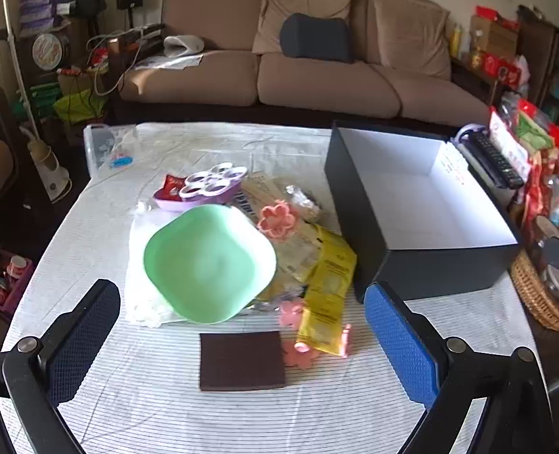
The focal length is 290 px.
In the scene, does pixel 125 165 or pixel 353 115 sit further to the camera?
pixel 353 115

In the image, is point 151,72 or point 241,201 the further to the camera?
point 151,72

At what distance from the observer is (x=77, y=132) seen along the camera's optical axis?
46.37 inches

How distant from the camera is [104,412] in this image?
0.816 ft

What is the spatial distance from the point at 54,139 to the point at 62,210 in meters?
0.48

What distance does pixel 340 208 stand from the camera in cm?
50.8

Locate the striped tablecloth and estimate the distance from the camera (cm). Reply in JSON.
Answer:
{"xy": [243, 437], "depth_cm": 26.3}

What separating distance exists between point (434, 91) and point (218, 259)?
4.547ft

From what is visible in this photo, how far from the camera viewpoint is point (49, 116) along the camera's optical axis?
3.587 ft

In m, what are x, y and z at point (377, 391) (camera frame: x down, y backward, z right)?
(0.206, -0.313, 0.128)

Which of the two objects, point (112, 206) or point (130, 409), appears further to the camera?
point (112, 206)

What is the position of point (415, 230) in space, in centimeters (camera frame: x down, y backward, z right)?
(1.2, -51.1, 25.6)

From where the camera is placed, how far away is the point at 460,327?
37.7 cm

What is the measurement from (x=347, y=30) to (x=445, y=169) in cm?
111.2

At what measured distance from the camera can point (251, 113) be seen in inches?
44.21

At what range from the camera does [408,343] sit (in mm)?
80

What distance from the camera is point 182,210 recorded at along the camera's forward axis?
402 mm

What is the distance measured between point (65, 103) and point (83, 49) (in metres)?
0.53
